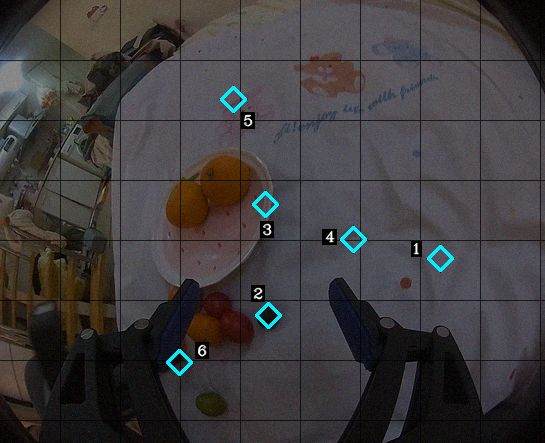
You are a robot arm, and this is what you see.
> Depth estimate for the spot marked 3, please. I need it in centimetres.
22.3 cm
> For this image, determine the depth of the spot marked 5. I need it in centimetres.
34.8 cm
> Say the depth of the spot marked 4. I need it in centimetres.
18.1 cm
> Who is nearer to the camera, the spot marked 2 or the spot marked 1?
the spot marked 1
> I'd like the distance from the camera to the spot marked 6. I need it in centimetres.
20.8 cm
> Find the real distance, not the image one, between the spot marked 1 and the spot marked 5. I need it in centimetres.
40.6 cm
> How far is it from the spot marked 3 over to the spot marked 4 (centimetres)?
9.7 cm
